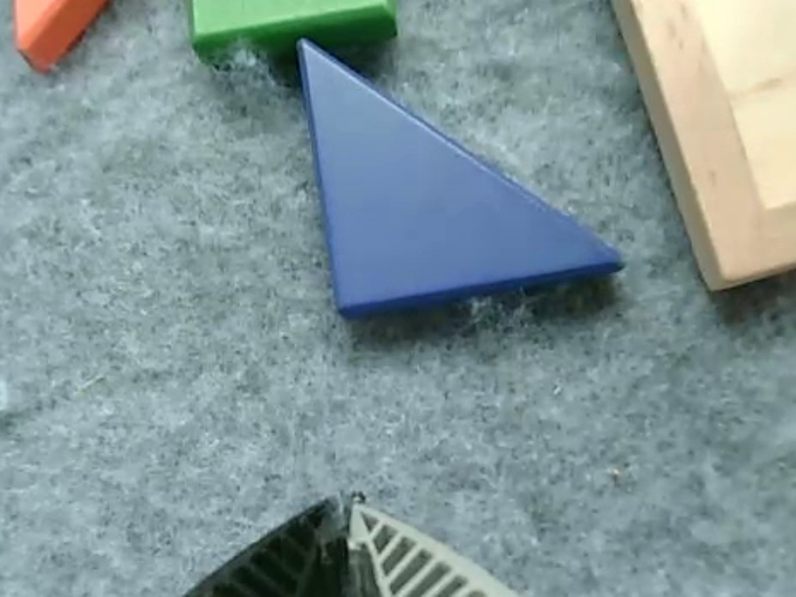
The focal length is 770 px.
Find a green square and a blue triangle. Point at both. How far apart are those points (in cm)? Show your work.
Green square: pixel (271, 21), depth ≈ 13.0 cm
Blue triangle: pixel (427, 226), depth ≈ 12.6 cm
Gap across the image ≈ 4.4 cm
Depth gap = 13.0 − 12.6 = 0.4 cm
Straight-line distance = √(gap across the image² + depth gap²) = √(4.4² + 0.4²) = 4.4 cm
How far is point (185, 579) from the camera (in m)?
0.138
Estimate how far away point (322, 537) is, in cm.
11.9
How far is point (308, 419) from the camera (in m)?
0.136
